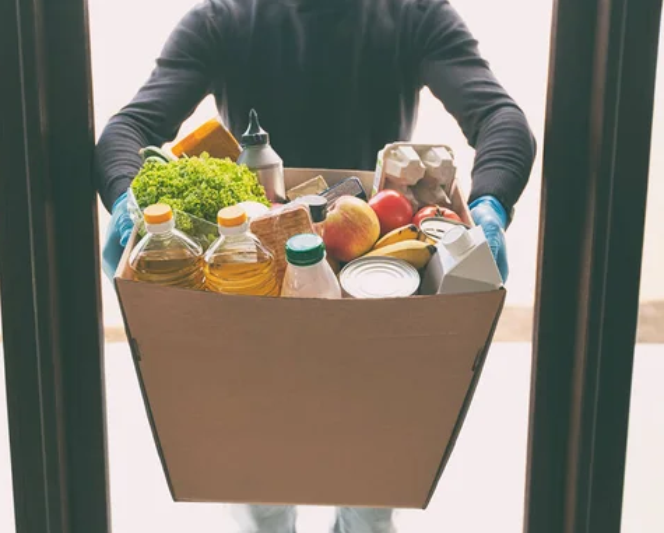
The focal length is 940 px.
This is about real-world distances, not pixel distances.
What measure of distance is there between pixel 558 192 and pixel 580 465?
1.28 ft

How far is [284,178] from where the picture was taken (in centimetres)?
128

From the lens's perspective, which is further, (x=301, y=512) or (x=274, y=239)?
(x=301, y=512)

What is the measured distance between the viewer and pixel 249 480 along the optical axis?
1107mm

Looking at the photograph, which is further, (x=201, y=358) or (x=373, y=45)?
(x=373, y=45)

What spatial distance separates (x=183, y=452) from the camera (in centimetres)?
109

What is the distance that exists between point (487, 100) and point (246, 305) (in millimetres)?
531

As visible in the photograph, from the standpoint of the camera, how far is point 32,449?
51.8 inches

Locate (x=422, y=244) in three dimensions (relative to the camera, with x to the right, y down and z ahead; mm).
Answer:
(102, -25, 1056)

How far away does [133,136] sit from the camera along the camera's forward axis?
50.1 inches

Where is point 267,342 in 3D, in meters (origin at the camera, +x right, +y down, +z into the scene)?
(-0.07, 0.08, 0.98)

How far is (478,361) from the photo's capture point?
1.00 m

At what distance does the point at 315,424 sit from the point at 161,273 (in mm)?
242

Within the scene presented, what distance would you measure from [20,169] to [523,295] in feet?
2.65

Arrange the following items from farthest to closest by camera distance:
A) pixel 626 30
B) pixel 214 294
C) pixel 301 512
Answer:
pixel 301 512
pixel 626 30
pixel 214 294

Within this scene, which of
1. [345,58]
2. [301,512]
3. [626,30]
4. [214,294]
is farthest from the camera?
[301,512]

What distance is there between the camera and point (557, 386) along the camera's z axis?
133 cm

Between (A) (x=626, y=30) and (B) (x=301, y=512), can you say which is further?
(B) (x=301, y=512)

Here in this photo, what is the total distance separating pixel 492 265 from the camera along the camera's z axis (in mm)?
956

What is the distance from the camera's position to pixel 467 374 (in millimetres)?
1007

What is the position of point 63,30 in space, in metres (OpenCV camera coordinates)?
(-0.34, -0.30, 1.19)

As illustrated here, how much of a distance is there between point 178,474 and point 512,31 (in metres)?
0.76

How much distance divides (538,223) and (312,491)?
1.57ft
